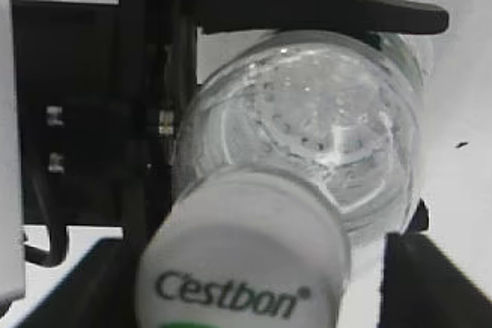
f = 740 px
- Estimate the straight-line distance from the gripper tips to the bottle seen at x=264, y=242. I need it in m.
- Approx. 0.018 m.
